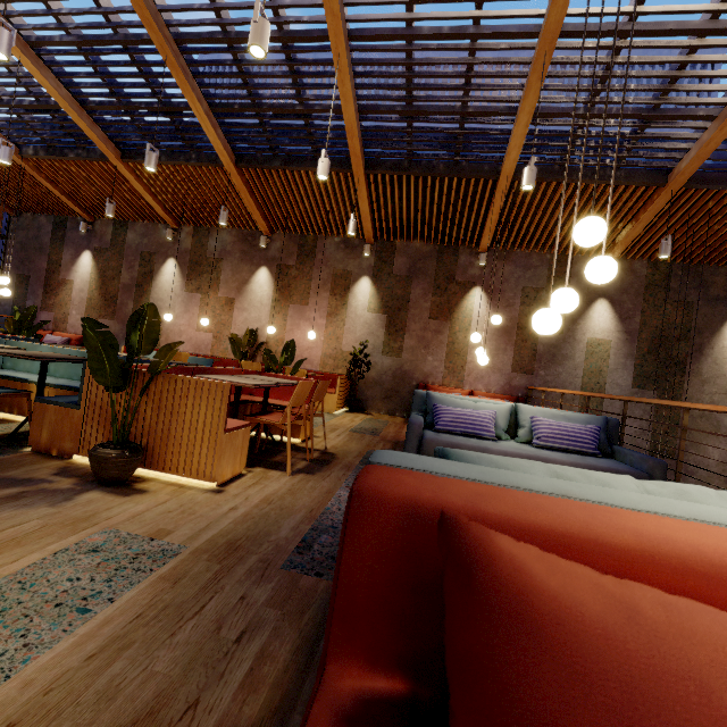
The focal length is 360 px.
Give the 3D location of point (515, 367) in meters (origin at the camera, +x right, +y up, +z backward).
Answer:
(3.46, -0.09, -8.30)

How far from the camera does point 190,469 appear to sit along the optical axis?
278 cm

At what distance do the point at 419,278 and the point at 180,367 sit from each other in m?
6.22

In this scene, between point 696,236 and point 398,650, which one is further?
point 696,236

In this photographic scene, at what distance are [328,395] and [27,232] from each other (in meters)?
10.6

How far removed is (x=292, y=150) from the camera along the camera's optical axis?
702 cm

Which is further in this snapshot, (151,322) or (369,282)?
(369,282)

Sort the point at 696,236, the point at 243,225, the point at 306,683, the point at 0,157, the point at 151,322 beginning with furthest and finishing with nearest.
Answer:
the point at 243,225 > the point at 696,236 > the point at 0,157 > the point at 151,322 > the point at 306,683

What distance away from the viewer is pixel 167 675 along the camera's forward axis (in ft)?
3.80

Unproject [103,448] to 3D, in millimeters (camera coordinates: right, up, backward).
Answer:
(-1805, -588, -2527)

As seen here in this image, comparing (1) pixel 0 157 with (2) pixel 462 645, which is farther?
(1) pixel 0 157

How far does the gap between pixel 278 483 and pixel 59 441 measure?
71.5 inches

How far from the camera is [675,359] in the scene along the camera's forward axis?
7.78m

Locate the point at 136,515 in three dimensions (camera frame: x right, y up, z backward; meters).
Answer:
(-1.35, -0.91, -2.17)

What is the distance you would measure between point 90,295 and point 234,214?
16.4 ft

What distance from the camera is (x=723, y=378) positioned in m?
7.62

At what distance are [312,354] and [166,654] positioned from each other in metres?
7.98

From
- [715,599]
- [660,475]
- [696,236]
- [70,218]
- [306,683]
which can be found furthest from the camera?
[70,218]

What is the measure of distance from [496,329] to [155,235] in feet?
30.6

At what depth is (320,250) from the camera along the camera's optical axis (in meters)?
9.16

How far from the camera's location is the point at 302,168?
7.18 meters

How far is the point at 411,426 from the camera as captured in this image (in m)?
3.66

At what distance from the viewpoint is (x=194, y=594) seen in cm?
155
